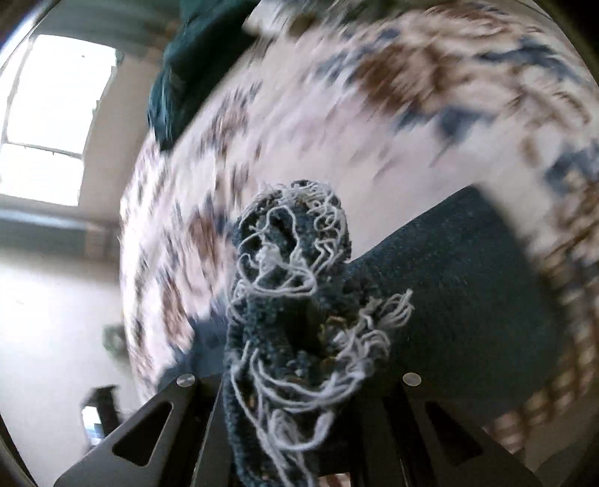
**How far back from the lens is the leg at pixel (467, 300)? Measure in cm. Answer in JSON.**
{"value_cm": 12.4}

**At what distance from the camera does the floral sheet at pixel (374, 131) appear? Measure in cm. Answer in JSON.**
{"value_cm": 20.6}

**Determine whether the point at (118, 245) is positioned at a distance of less than 70 centimeters from the camera. Answer in JSON.**
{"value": false}

**distance from camera to the point at (309, 77)? Measure in cm. Answer in JSON.**
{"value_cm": 28.3}

**Estimate how far from the lens the point at (409, 275) is. Measure in cm. Answer in JSON.**
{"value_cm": 16.1}

**what is distance of the point at (372, 251) to the camera
Measure in cm. Answer in JSON.**
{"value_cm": 19.2}

